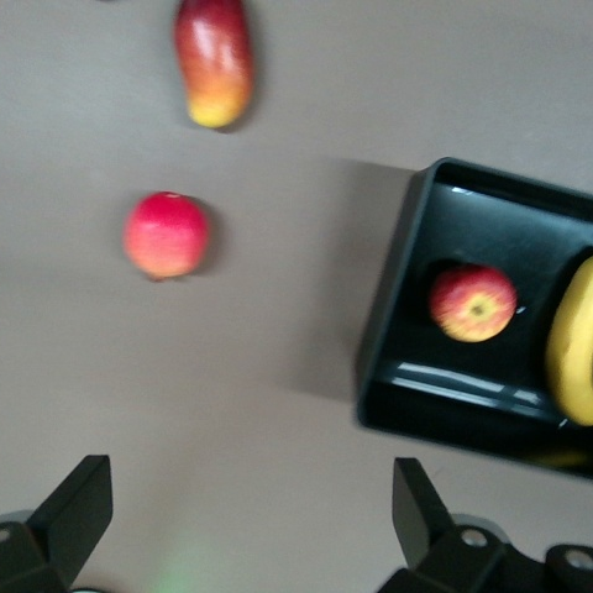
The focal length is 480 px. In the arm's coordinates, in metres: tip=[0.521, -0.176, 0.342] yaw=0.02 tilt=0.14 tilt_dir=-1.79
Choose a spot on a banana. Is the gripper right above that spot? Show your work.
Banana: at (581, 315)
Going straight down, the gripper lands at: (282, 286)
Error right in the picture: about 0.290 m
Error up in the picture: about -0.023 m
Picture right, in the arm's axes = (cos(yaw), sin(yaw)) = (cos(0.02), sin(0.02)) = (1.000, 0.020)
Picture up, in the arm's axes = (-sin(yaw), cos(yaw)) = (-0.020, 1.000)
Move = error right * picture right + error up * picture up = 0.290 * (1.000, 0.020) + (-0.023) * (-0.020, 1.000) = (0.290, -0.017) m
Target = tip + move = (0.521, -0.176) + (0.290, -0.017) = (0.811, -0.193) m
Distance to move = sqrt(0.290^2 + (-0.017)^2) = 0.290 m
Lined up (within 0.02 m)? 0.290 >= 0.02, so no
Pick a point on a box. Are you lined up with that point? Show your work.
Box: at (435, 388)
Going straight down, the gripper lands at: (282, 286)
Error right in the picture: about 0.167 m
Error up in the picture: about -0.117 m
Picture right, in the arm's axes = (cos(yaw), sin(yaw)) = (cos(0.02), sin(0.02)) = (1.000, 0.020)
Picture up, in the arm's axes = (-sin(yaw), cos(yaw)) = (-0.020, 1.000)
Move = error right * picture right + error up * picture up = 0.167 * (1.000, 0.020) + (-0.117) * (-0.020, 1.000) = (0.169, -0.114) m
Target = tip + move = (0.521, -0.176) + (0.169, -0.114) = (0.690, -0.290) m
Distance to move = sqrt(0.169^2 + (-0.114)^2) = 0.204 m
Lined up (within 0.02 m)? 0.204 >= 0.02, so no
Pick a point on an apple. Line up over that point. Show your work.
Apple: at (471, 295)
Going straight down, the gripper lands at: (282, 286)
Error right in the picture: about 0.173 m
Error up in the picture: about 0.004 m
Picture right, in the arm's axes = (cos(yaw), sin(yaw)) = (cos(0.02), sin(0.02)) = (1.000, 0.020)
Picture up, in the arm's axes = (-sin(yaw), cos(yaw)) = (-0.020, 1.000)
Move = error right * picture right + error up * picture up = 0.173 * (1.000, 0.020) + 0.004 * (-0.020, 1.000) = (0.173, 0.007) m
Target = tip + move = (0.521, -0.176) + (0.173, 0.007) = (0.694, -0.169) m
Distance to move = sqrt(0.173^2 + 0.007^2) = 0.173 m
Already lined up (within 0.02 m)? 0.173 >= 0.02, so no
